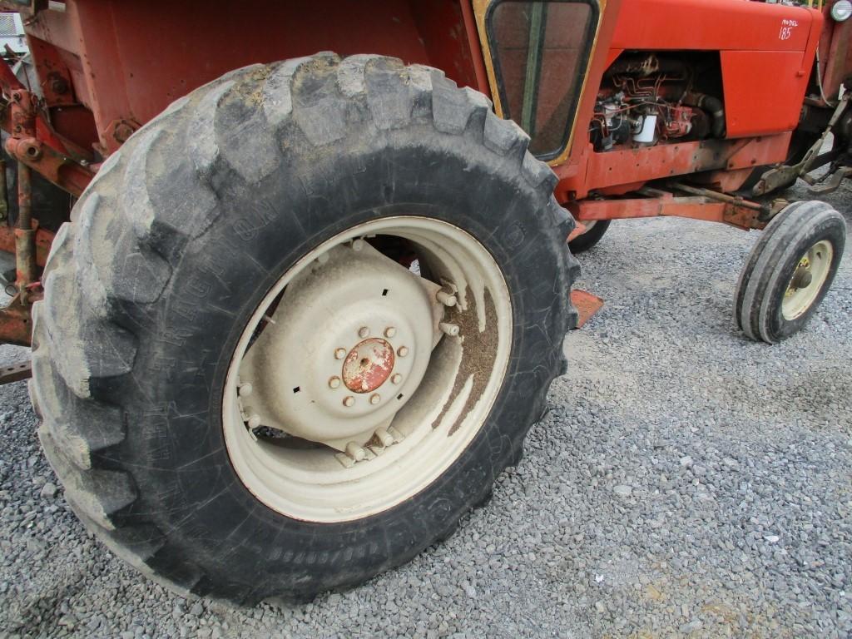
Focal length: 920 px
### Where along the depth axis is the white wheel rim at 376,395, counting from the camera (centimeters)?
Roughly 266.0 cm

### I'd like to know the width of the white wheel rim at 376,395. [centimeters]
Roughly 96.5 cm

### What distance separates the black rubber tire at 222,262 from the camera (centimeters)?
Roughly 208.8 cm

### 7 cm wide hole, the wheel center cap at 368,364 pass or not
No

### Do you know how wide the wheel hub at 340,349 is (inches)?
Roughly 22.6 in

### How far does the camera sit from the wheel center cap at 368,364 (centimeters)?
Roughly 260.0 cm

